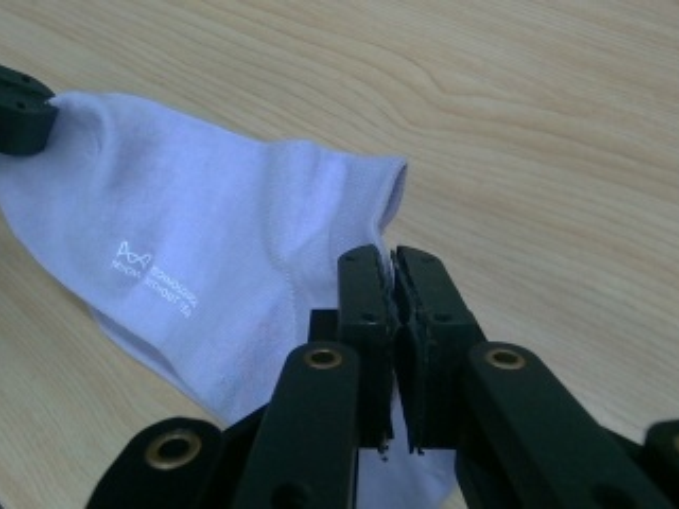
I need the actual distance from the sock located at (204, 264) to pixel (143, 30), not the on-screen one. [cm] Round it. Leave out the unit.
21
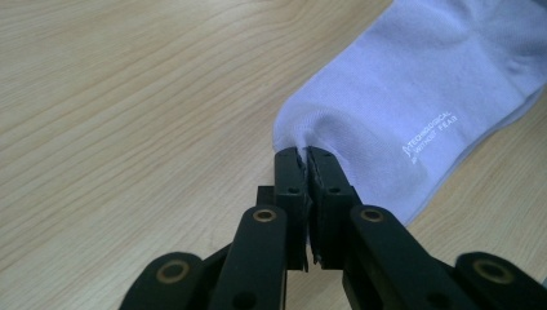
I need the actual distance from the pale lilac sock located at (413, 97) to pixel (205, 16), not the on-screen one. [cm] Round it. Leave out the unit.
16
